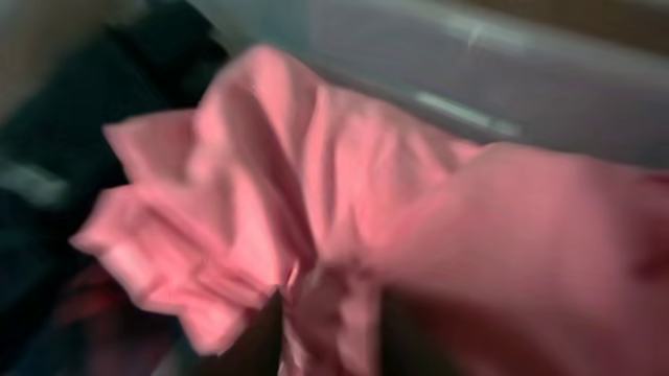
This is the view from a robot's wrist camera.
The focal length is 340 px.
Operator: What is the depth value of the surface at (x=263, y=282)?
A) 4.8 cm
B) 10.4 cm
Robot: B
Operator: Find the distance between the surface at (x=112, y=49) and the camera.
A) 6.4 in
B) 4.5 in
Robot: A
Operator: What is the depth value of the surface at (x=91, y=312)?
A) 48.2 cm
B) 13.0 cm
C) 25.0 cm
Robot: B
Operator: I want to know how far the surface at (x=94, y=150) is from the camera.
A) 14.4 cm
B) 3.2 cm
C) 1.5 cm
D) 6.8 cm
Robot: A
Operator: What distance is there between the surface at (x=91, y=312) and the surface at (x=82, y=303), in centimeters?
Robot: 0.6 cm
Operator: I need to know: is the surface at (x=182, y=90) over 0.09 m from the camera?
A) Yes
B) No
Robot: A
